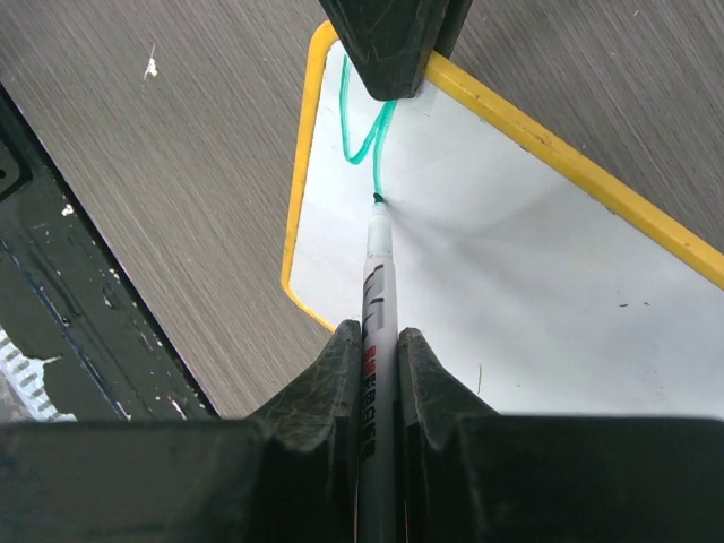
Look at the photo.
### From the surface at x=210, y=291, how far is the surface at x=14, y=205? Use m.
About 0.159 m.

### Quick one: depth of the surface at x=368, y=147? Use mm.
About 161 mm.

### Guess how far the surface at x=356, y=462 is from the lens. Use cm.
About 10.4 cm.

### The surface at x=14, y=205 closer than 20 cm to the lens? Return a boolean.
False

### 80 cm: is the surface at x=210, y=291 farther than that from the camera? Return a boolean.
False

